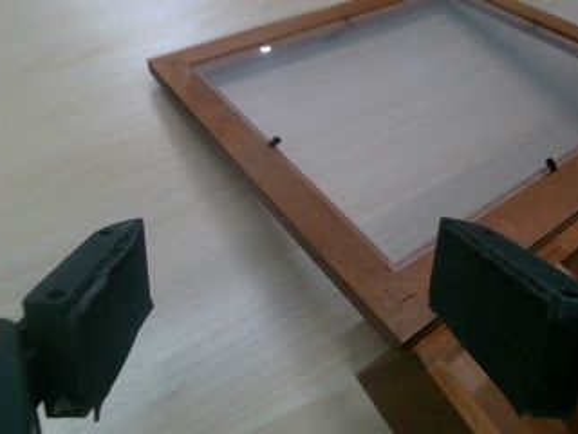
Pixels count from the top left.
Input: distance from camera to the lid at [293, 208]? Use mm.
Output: Roughly 160 mm
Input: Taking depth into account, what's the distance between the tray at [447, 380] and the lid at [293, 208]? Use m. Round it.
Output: Roughly 0.08 m
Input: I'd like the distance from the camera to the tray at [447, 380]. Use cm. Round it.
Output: Roughly 10 cm
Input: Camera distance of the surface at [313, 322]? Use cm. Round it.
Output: Roughly 17 cm
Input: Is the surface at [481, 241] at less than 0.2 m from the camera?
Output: Yes
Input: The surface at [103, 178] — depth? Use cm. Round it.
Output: Roughly 18 cm
